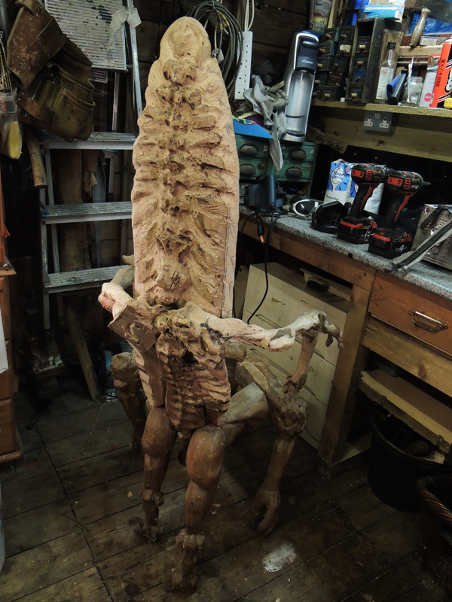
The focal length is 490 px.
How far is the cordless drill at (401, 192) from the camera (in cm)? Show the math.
Edge pixels: (411, 172), (386, 258)
Real size across the line of sight ≈ 25.8 cm
Size in pixels = √((411 − 386)² + (258 − 172)²) = 90 px
Distance from the camera = focal length × real size / size in pixels = 490 × 25.8 / 90 = 140.5 cm
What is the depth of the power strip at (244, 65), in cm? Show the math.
Edge pixels: (246, 31), (241, 100)
Real size across the line of sight ≈ 28.5 cm
Size in pixels = √((246 − 241)² + (100 − 31)²) = 69 px
Distance from the camera = focal length × real size / size in pixels = 490 × 28.5 / 69 = 202.4 cm
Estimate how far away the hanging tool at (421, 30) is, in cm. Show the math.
Edge pixels: (427, 8), (412, 48)
Real size across the line of sight ≈ 14.8 cm
Size in pixels = √((427 − 412)² + (48 − 8)²) = 43 px
Distance from the camera = focal length × real size / size in pixels = 490 × 14.8 / 43 = 168.7 cm
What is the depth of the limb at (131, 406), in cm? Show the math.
Edge pixels: (116, 354), (140, 450)
Real size across the line of sight ≈ 33.4 cm
Size in pixels = √((140 − 116)² + (450 − 354)²) = 99 px
Distance from the camera = focal length × real size / size in pixels = 490 × 33.4 / 99 = 165.3 cm
